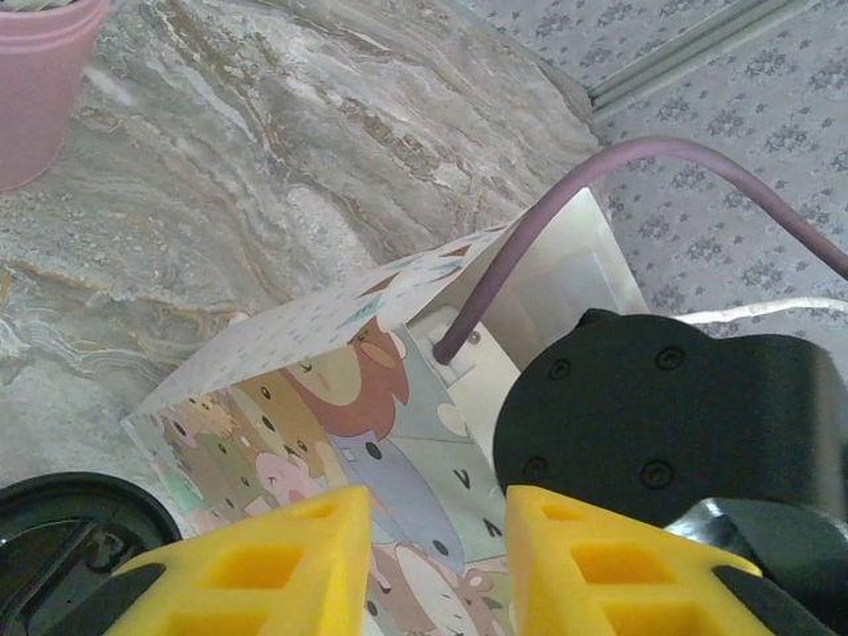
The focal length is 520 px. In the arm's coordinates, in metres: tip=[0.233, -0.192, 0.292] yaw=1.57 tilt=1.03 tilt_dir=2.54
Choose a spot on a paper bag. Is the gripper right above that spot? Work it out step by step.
Paper bag: pixel (305, 399)
Going straight down, the gripper lands at: (157, 507)
Offset right in the picture ≈ 0.019 m
Offset up in the picture ≈ 0.035 m
Picture right, in the arm's axes = (cos(yaw), sin(yaw)) = (cos(1.57), sin(1.57)) = (0.001, 1.000)
Picture up, in the arm's axes = (-sin(yaw), cos(yaw)) = (-1.000, 0.001)
Move = offset right × picture right + offset up × picture up = 0.019 × (0.001, 1.000) + 0.035 × (-1.000, 0.001) = (-0.035, 0.019) m
Goal = tip + move = (0.233, -0.192) + (-0.035, 0.019) = (0.198, -0.173) m
Length of the move = √((-0.035)² + 0.019²) = 0.040 m
Lined up (within 0.02 m)? 0.040 ≥ 0.02, so no
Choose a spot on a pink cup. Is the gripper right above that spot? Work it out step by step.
Pink cup: pixel (39, 81)
Going straight down, the gripper lands at: (157, 507)
Offset right in the picture ≈ -0.076 m
Offset up in the picture ≈ 0.168 m
Picture right, in the arm's axes = (cos(yaw), sin(yaw)) = (cos(1.57), sin(1.57)) = (0.001, 1.000)
Picture up, in the arm's axes = (-sin(yaw), cos(yaw)) = (-1.000, 0.001)
Move = offset right × picture right + offset up × picture up = -0.076 × (0.001, 1.000) + 0.168 × (-1.000, 0.001) = (-0.168, -0.076) m
Goal = tip + move = (0.233, -0.192) + (-0.168, -0.076) = (0.065, -0.268) m
Length of the move = √((-0.168)² + (-0.076)²) = 0.184 m
Lined up (within 0.02 m)? 0.184 ≥ 0.02, so no
